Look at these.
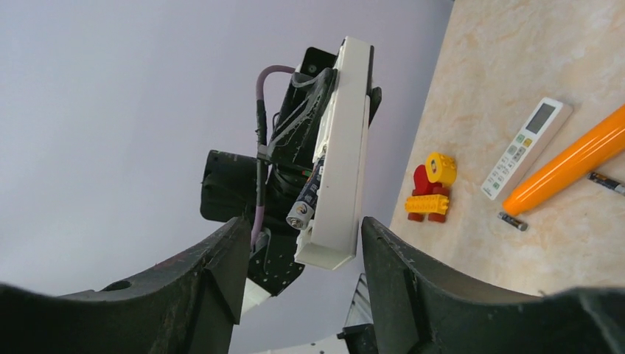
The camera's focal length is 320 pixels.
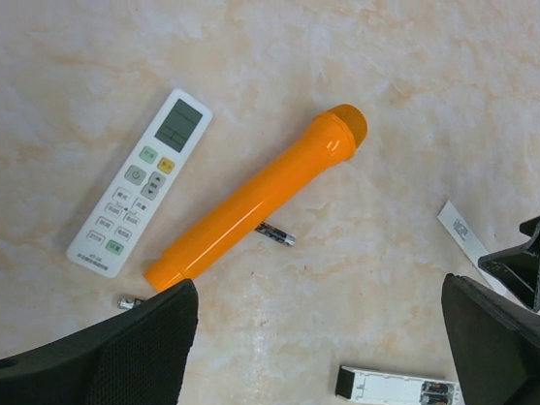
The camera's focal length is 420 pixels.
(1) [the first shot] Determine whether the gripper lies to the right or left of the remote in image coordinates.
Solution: Left.
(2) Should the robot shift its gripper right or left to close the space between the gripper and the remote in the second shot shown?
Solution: Left.
